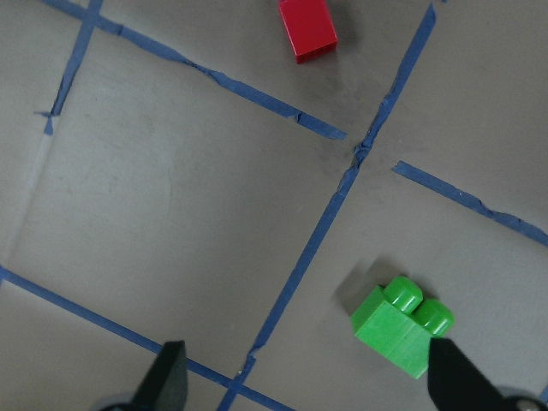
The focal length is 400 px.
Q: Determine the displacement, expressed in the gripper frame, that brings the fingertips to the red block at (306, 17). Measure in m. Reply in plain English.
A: 0.009 meters right, 0.172 meters up and 0.129 meters forward to reach the red block at (306, 17).
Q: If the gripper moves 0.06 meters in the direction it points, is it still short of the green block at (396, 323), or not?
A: Yep
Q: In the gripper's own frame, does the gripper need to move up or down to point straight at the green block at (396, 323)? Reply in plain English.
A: In the tool frame, the vertical direction toward the green block at (396, 323) is down.
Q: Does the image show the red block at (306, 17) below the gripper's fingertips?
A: Nope.
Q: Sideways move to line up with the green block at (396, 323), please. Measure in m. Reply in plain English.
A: 0.081 meters right to line up with the green block at (396, 323).
